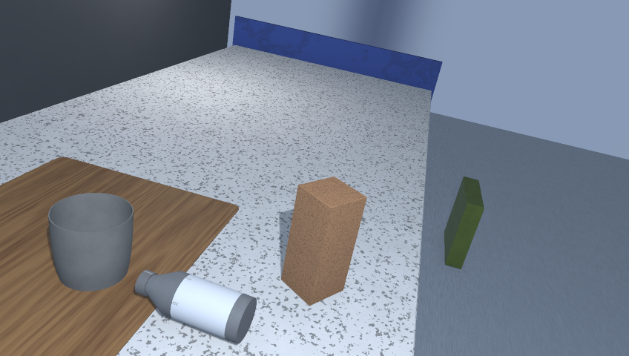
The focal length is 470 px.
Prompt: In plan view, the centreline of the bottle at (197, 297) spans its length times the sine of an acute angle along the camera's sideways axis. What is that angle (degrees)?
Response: 77

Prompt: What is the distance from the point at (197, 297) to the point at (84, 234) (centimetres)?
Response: 15.4

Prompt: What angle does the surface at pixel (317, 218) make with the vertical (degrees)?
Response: 0

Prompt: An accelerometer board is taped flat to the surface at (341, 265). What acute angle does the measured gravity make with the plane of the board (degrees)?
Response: 0

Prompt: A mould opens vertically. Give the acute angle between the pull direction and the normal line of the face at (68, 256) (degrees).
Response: 88

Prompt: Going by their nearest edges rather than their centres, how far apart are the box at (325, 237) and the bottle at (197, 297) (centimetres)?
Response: 8.6

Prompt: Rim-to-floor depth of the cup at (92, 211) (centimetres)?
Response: 8.6

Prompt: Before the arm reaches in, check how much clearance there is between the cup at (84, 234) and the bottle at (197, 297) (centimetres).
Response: 3.9

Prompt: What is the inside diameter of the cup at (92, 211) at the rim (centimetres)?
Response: 9.6

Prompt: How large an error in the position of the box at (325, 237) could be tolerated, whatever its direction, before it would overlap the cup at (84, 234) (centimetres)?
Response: 20.9

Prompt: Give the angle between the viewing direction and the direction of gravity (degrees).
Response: 65

